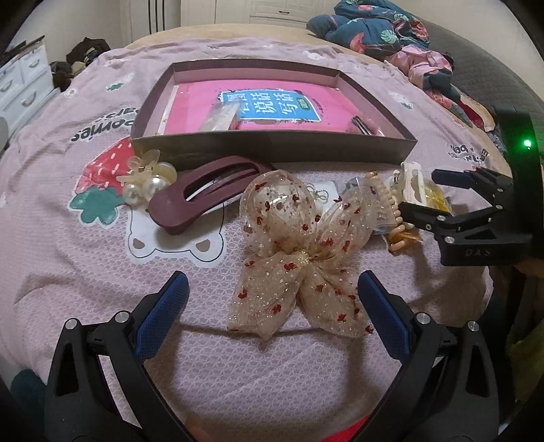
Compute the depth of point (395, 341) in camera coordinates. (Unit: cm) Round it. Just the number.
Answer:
6
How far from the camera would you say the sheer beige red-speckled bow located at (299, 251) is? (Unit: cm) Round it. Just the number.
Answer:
11
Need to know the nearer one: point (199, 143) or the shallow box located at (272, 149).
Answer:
point (199, 143)
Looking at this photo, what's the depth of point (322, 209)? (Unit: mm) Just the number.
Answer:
146
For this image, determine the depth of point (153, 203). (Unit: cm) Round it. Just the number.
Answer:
12
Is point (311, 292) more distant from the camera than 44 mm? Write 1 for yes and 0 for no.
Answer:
1
